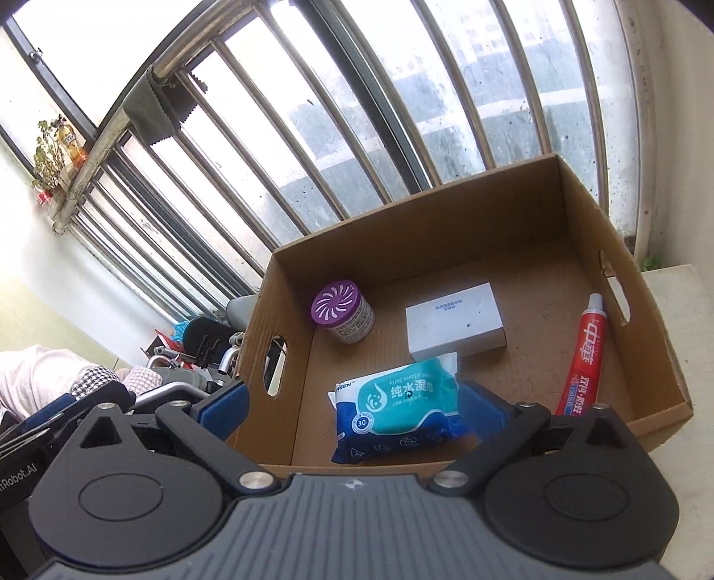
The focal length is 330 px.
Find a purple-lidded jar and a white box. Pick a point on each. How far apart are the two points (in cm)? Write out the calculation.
Purple-lidded jar: at (340, 308), depth ~ 38.1 cm
White box: at (462, 323), depth ~ 30.1 cm
Gap in the image plane ~ 11.8 cm
Depth gap = 38.1 - 30.1 = 8.0 cm
Total distance = sqrt(gap in the image plane**2 + depth gap**2) = sqrt(11.8**2 + 8.0**2) = 14.3 cm
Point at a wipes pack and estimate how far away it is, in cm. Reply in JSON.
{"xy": [405, 408], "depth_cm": 25.3}
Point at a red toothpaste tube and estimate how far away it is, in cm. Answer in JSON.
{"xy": [583, 377], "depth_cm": 22.2}
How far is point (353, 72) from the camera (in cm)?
45.4
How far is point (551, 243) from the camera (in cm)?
33.2
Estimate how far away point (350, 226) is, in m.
0.36
